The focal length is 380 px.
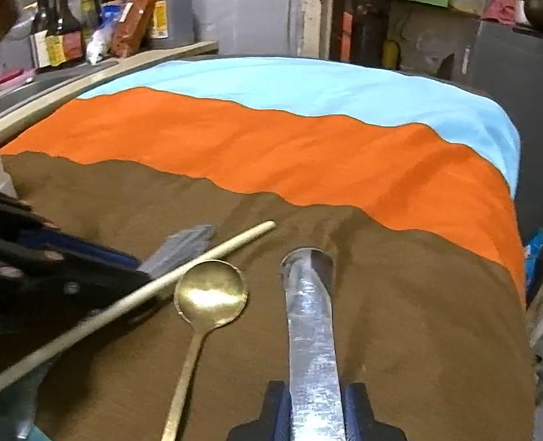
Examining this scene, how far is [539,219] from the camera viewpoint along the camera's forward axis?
1.066m

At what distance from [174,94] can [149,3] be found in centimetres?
54.0

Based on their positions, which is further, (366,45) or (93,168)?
(366,45)

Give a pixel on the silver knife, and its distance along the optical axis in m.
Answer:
(312, 341), 0.119 m

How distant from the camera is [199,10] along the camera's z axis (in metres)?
0.837

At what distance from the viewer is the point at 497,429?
10.7 centimetres

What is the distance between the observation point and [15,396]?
0.111 m

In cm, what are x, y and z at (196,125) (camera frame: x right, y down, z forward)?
(-6.7, -8.6, 33.0)

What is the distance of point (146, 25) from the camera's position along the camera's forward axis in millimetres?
788

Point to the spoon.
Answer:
[209,298]

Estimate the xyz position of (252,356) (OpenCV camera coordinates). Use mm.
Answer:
(-7, 47, 128)

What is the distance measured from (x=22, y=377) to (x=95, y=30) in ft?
3.303

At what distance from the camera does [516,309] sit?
158 millimetres

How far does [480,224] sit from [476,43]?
3.249 ft

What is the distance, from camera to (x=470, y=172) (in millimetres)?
263

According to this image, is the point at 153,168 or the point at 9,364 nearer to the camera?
the point at 9,364

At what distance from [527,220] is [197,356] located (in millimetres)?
1310

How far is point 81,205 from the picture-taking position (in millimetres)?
221

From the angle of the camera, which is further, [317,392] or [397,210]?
[397,210]
